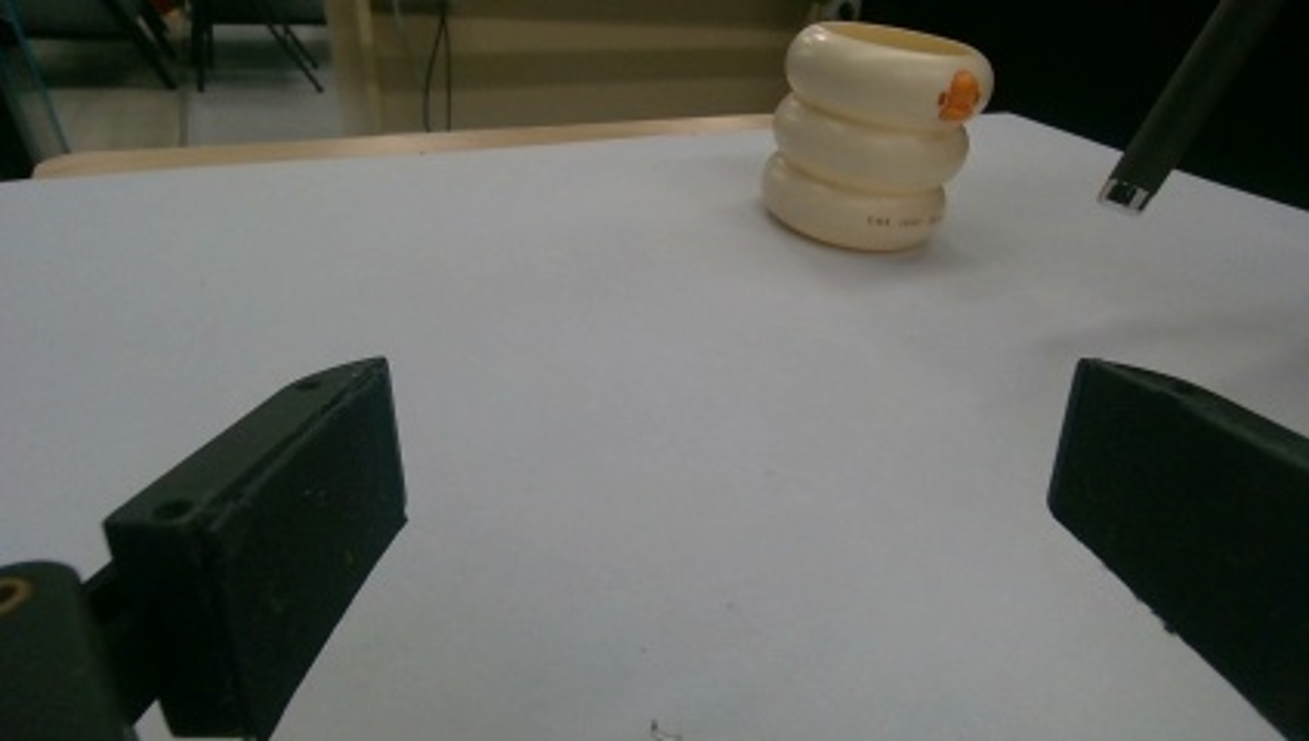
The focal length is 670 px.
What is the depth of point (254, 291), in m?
0.26
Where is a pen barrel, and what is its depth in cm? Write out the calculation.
Pixel: (1187, 115)
Opposite edges: (1168, 85), (1210, 112)
Apparent span = √((1210 − 1168)² + (112 − 85)²) = 50 px
True span ≈ 1.8 cm
Depth = focal length × true span ÷ apparent span = 670 × 1.8 ÷ 50 = 24.1 cm
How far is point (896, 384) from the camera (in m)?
0.26
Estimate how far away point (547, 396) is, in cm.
22.7
